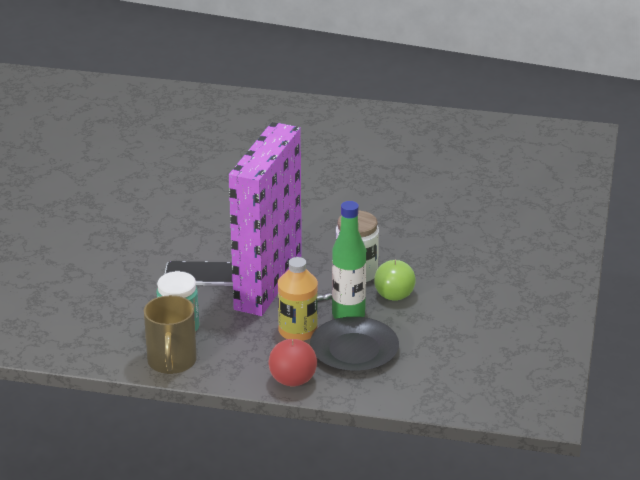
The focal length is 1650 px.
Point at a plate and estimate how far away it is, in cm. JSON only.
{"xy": [354, 343], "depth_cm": 290.6}
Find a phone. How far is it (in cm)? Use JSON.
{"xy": [204, 272], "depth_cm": 308.1}
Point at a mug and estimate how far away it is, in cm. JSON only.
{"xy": [170, 334], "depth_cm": 278.7}
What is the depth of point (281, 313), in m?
2.904
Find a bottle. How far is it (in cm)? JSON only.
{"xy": [348, 266], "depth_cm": 289.5}
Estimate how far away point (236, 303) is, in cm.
298.5
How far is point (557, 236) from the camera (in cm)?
319.6
